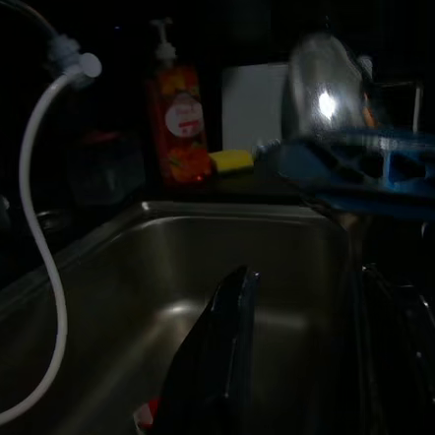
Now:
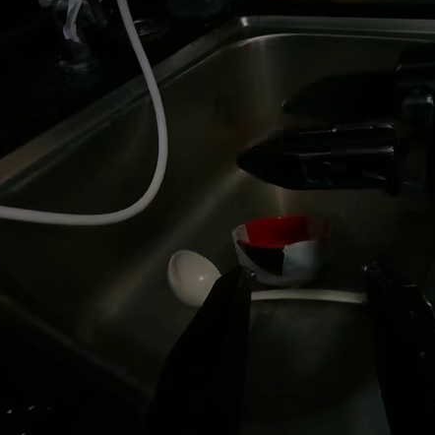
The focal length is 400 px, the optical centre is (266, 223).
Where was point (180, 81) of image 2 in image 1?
[83, 265]
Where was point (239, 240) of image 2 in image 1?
[141, 423]
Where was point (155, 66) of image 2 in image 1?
[58, 253]
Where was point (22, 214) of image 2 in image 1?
out of view
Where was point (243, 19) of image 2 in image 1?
[144, 203]
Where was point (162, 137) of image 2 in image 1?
[62, 321]
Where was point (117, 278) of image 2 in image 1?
out of view
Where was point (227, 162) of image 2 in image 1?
[132, 334]
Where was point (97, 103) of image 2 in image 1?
out of view
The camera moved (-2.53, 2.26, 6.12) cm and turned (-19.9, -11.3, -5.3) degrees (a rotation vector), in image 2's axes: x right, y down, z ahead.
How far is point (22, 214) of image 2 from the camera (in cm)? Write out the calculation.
Same point in image 1: out of view, so can't triangulate
Depth by eye ~ 33.3 cm
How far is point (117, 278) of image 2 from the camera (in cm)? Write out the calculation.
Same point in image 1: out of view, so can't triangulate
Depth by eye ~ 45.4 cm
